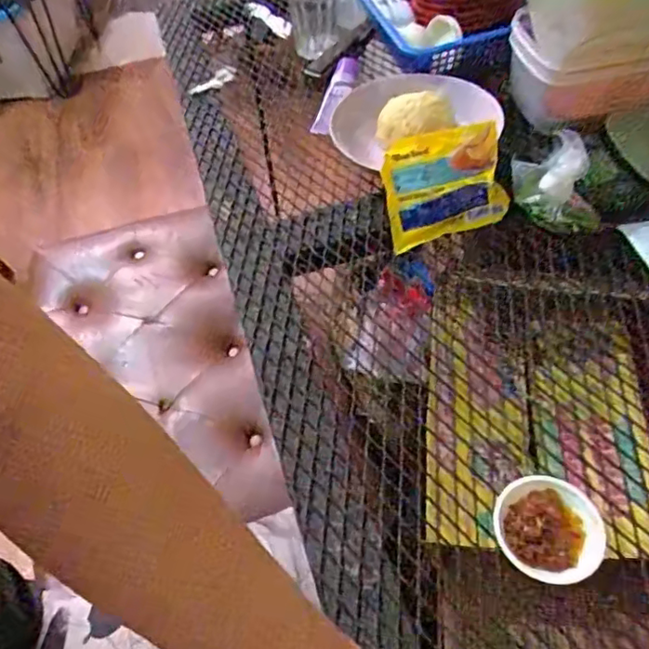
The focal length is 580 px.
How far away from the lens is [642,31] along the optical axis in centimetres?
59.8

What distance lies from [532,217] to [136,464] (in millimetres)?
502

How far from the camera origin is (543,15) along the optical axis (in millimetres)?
653

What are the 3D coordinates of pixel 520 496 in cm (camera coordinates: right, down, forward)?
(15.4, 13.5, 46.1)

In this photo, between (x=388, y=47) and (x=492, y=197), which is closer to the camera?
(x=492, y=197)

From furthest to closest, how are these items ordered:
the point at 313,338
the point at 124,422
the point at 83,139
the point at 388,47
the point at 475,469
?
the point at 83,139 > the point at 388,47 > the point at 313,338 > the point at 475,469 > the point at 124,422

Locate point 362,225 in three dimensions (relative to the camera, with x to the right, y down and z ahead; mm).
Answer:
(42, -109, 646)

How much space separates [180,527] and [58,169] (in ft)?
7.176

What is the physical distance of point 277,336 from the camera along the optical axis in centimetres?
57.5

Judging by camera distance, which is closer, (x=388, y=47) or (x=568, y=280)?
(x=568, y=280)

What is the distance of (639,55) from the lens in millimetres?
628

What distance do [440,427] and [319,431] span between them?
0.106 metres

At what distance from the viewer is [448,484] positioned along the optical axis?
1.581 ft

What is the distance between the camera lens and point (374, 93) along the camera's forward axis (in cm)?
74.4

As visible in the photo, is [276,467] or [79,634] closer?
[79,634]

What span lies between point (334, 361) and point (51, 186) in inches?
79.42

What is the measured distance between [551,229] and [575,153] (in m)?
0.080

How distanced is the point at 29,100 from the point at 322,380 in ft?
6.815

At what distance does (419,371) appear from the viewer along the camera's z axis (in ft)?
1.791

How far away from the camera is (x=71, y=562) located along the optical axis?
28.2 centimetres

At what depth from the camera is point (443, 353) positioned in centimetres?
55.8

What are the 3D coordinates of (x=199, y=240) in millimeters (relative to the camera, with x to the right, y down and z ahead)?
(-231, -156, 1080)

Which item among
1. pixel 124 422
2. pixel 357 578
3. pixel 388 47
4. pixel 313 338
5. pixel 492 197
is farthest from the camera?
pixel 388 47
